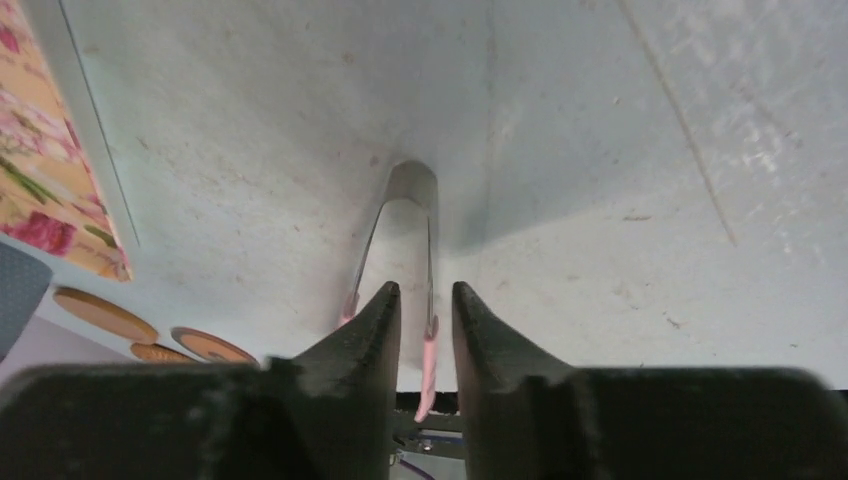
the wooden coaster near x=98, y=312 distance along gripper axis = 10.6 cm
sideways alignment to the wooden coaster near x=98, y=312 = left by 28.6 cm
